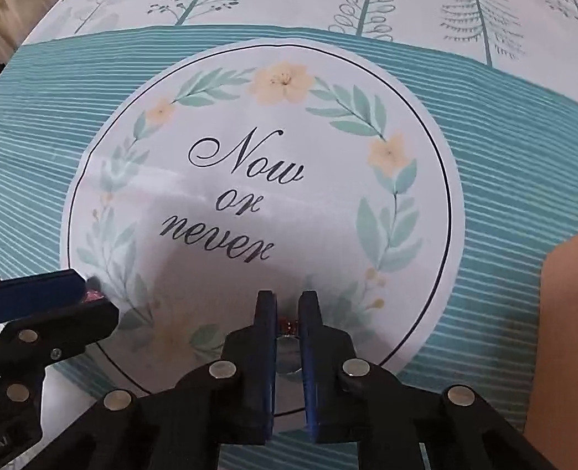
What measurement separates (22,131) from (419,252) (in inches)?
11.13

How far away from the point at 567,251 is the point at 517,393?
0.200 feet

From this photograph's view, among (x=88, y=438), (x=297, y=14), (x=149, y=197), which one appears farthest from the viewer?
(x=297, y=14)

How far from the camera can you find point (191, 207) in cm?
15.1

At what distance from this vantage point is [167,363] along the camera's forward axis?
0.130 metres

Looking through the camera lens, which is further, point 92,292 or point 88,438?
point 92,292

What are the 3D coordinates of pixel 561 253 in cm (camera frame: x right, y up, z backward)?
(11.0, -0.9, -10.4)

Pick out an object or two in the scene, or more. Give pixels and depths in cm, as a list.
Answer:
- red stone [286,326]: 12.5 cm
- peach tray [562,338]: 9.1 cm

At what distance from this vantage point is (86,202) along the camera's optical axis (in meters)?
0.162

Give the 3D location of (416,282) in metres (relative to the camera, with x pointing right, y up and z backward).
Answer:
(0.051, -0.019, -0.127)

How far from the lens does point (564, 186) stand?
12.8cm

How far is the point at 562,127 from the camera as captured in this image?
137 millimetres

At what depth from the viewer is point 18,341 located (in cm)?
8.0

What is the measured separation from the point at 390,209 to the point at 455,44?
0.392 ft

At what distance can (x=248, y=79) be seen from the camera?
170 mm

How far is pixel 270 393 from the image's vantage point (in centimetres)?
7.5

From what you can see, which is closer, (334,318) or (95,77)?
(334,318)

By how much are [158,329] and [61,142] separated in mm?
145
